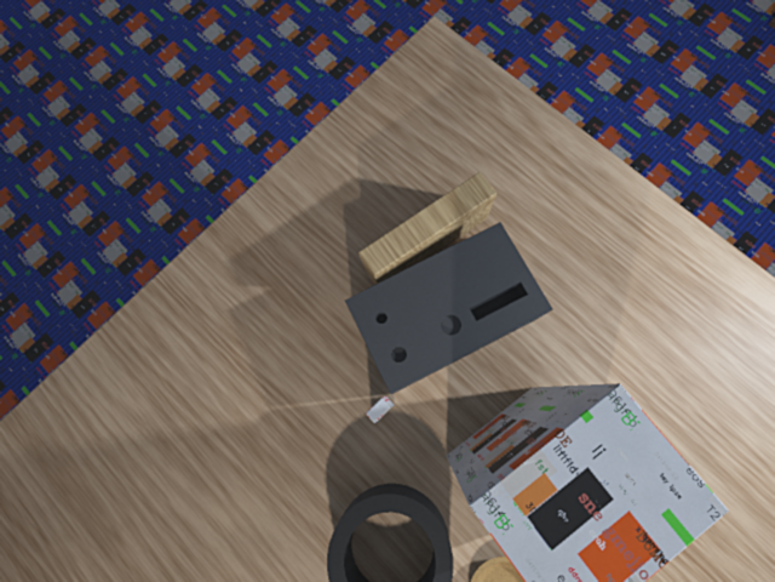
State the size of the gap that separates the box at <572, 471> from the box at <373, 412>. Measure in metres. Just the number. 0.068
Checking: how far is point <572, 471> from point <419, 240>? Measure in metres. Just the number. 0.233
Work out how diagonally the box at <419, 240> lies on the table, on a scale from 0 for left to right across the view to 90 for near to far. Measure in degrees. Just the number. 34
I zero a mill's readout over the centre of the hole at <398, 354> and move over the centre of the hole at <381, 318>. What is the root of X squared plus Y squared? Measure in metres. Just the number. 0.036
